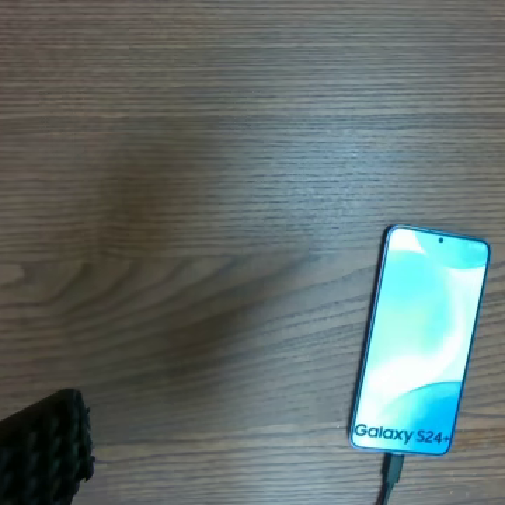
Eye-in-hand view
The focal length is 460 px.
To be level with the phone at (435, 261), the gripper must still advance 8 inches.
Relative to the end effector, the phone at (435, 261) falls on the right.
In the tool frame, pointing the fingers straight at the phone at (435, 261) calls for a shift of 3 inches right and 3 inches down.
